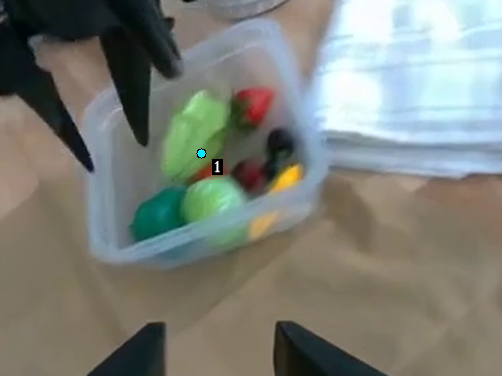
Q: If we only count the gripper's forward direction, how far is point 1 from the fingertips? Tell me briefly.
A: Approximately 11.7 inches.
